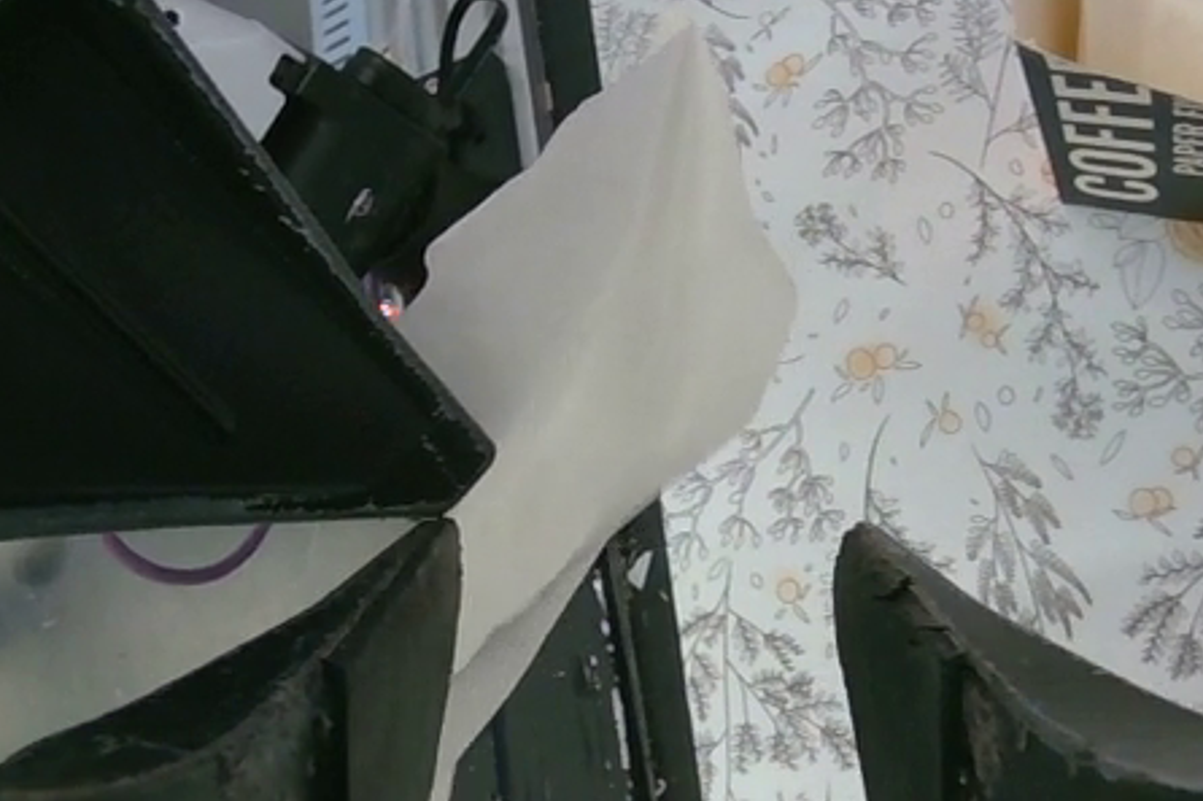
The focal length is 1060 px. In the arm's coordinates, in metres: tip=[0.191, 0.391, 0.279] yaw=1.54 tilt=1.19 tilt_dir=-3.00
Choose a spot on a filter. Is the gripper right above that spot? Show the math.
Filter: pixel (613, 338)
Where the gripper would land: (943, 643)
Gap right in the image: about -0.002 m
Gap up in the image: about 0.029 m
Image right, in the arm's axes = (cos(yaw), sin(yaw)) = (cos(1.54), sin(1.54)) = (0.031, 1.000)
Image up, in the arm's axes = (-sin(yaw), cos(yaw)) = (-1.000, 0.031)
Move = gap right * image right + gap up * image up = -0.002 * (0.031, 1.000) + 0.029 * (-1.000, 0.031) = (-0.029, -0.001) m
Goal = tip + move = (0.191, 0.391) + (-0.029, -0.001) = (0.162, 0.390) m
Length of the move = sqrt((-0.029)^2 + (-0.001)^2) = 0.029 m
Lined up (within 0.02 m)? 0.029 >= 0.02, so no
